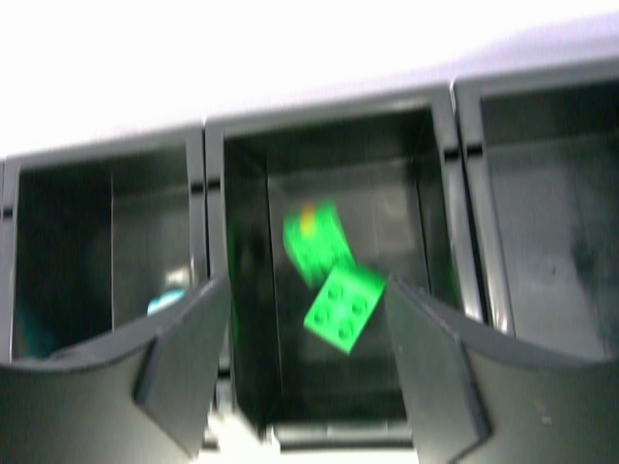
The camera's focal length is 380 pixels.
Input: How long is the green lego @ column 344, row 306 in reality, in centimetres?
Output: 4.9
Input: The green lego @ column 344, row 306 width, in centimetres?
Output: 3.2
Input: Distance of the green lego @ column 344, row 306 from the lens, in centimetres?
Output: 22.2
